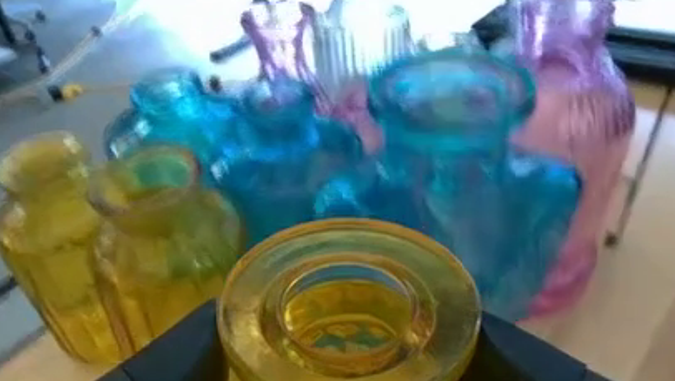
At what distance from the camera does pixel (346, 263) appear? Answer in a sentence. From the lens, pixel (346, 263) is about 0.10 m away.
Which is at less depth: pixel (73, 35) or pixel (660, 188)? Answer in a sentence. Depth-wise, of pixel (73, 35) and pixel (660, 188), the nearer is pixel (660, 188).
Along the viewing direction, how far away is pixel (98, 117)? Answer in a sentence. Along the camera's viewing axis, pixel (98, 117) is 2.25 m out.
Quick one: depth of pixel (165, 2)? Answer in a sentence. In this image, the depth of pixel (165, 2) is roughly 3.39 m.
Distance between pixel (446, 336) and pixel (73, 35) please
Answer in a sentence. A straight line from pixel (446, 336) to pixel (73, 35) would be 3.51 m long.
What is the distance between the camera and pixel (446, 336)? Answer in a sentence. In this image, the depth of pixel (446, 336) is roughly 0.09 m.
